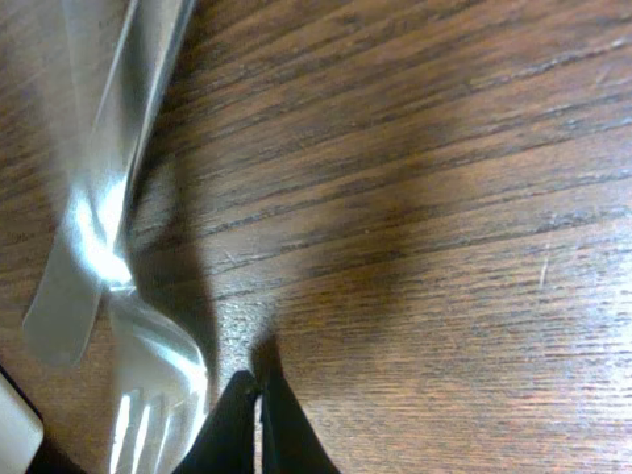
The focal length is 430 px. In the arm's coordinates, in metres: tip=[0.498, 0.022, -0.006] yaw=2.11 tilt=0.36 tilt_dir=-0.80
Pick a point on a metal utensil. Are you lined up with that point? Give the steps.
Metal utensil: at (134, 54)
Where the gripper would land: (258, 383)
Offset right in the picture: about -0.022 m
Offset up in the picture: about 0.069 m
Picture right, in the arm's axes = (cos(yaw), sin(yaw)) = (cos(2.11), sin(2.11)) = (-0.513, 0.858)
Picture up, in the arm's axes = (-sin(yaw), cos(yaw)) = (-0.858, -0.513)
Move = offset right * picture right + offset up * picture up = -0.022 * (-0.513, 0.858) + 0.069 * (-0.858, -0.513) = (-0.048, -0.054) m
New position = tip + move = (0.498, 0.022) + (-0.048, -0.054) = (0.450, -0.032) m
Length of the move = sqrt((-0.048)^2 + (-0.054)^2) = 0.072 m
Lined up (within 0.02 m)? 0.072 >= 0.02, so no
